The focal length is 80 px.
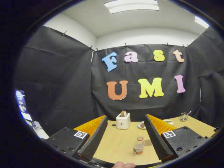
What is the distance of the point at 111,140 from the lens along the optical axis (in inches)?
17.79

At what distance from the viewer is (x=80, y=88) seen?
98.3 cm

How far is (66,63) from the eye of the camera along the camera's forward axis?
2.774ft

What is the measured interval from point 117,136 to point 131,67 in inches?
41.65

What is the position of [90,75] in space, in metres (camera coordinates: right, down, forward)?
(-0.356, -0.154, 1.200)

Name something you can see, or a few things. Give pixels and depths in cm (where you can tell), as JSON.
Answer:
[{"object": "white toaster", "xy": [123, 121], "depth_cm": 65.7}, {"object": "small dish", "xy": [169, 121]}, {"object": "plate", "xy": [141, 125], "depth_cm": 68.3}, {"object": "round brown coaster", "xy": [148, 142]}, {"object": "clear glass cup", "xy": [183, 117]}, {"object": "small clear bottle", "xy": [139, 146]}]

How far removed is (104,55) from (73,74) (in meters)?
0.70

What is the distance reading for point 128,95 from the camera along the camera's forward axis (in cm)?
100.3

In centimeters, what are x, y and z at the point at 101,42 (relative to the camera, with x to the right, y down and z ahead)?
(-39.2, -143.6, 191.8)

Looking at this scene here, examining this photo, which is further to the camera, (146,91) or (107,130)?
(146,91)

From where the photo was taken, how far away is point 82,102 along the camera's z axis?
961 millimetres

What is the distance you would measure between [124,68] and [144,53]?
47.2cm

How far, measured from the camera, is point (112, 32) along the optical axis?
1880 mm

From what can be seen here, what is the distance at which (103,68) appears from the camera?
4.099 ft

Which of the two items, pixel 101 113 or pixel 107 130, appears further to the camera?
pixel 101 113

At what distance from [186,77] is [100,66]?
4.784 feet

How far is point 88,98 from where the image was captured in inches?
41.61

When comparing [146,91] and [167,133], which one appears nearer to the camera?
[167,133]
